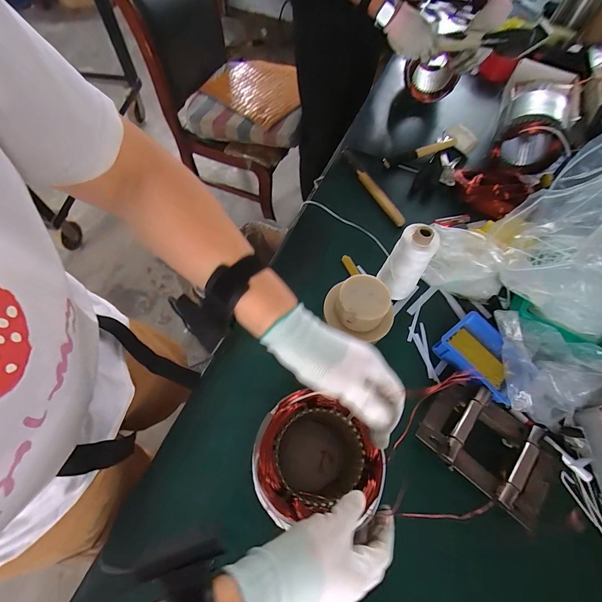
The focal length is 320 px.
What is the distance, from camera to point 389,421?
1.033ft

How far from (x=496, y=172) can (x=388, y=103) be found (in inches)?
15.93

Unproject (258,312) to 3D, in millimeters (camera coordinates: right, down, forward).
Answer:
(-39, 11, 304)

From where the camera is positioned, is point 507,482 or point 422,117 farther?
point 422,117

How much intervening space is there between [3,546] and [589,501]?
776mm

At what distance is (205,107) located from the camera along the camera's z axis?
1.302 meters

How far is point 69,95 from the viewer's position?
0.228 meters

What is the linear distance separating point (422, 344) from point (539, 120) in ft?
1.903

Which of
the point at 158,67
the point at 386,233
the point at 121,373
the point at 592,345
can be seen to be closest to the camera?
the point at 121,373

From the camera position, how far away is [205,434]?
1.815 ft

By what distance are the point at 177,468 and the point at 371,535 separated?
34.5 centimetres

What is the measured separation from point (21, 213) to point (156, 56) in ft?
4.145

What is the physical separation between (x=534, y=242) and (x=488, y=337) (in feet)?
0.674

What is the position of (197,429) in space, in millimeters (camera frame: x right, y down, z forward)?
(-178, 221, 555)

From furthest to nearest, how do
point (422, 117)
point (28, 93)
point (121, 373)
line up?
point (422, 117)
point (121, 373)
point (28, 93)

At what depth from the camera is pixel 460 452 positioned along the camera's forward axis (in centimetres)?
51.6

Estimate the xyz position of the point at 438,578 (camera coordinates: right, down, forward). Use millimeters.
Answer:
(206, 416, 486)

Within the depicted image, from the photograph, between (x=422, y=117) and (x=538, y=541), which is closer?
(x=538, y=541)

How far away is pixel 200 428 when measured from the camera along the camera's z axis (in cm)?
55.5

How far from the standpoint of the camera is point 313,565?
0.885 feet

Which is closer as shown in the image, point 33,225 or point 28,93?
point 28,93

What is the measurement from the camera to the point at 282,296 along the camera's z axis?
0.310 metres

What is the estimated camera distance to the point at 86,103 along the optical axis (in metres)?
0.242
